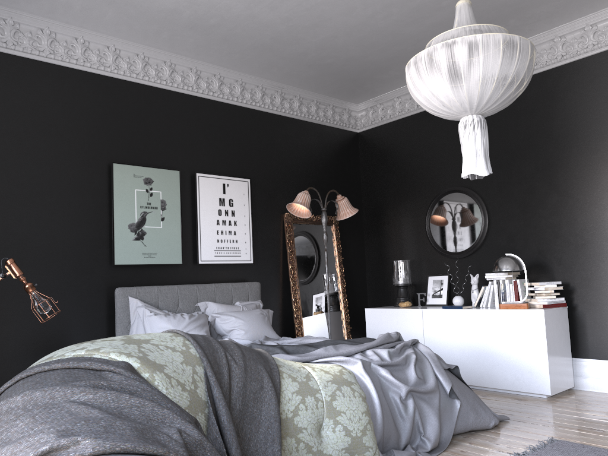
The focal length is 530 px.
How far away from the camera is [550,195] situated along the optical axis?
19.3 feet

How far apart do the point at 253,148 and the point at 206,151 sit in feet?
2.31

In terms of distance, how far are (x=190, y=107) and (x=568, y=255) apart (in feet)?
15.0

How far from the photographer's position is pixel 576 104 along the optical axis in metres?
5.68

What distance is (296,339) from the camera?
495 cm

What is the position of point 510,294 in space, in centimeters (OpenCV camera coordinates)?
(230, 62, 586)

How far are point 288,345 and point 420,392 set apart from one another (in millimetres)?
1107

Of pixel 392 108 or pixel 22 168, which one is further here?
pixel 392 108

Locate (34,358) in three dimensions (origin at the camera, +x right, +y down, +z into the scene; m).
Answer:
(-2.48, 1.10, 4.83)

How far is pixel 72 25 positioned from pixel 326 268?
3780mm

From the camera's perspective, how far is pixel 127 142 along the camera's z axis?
5.63 m

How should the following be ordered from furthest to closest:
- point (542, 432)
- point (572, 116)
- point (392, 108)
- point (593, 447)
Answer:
point (392, 108) > point (572, 116) > point (542, 432) > point (593, 447)

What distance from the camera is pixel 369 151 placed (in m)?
7.91

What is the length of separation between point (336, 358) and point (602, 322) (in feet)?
10.7

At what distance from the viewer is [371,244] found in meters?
7.85

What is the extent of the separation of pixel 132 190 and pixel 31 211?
1.00m

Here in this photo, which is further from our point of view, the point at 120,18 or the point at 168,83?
the point at 168,83

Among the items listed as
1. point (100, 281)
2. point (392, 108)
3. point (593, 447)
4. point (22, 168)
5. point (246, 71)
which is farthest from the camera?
point (392, 108)

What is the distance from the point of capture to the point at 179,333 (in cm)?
150

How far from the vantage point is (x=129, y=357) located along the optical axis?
3.76 feet

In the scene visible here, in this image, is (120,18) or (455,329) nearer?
(120,18)

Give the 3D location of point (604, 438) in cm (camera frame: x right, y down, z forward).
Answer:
(224, 149, 393)

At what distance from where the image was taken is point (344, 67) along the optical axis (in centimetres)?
655
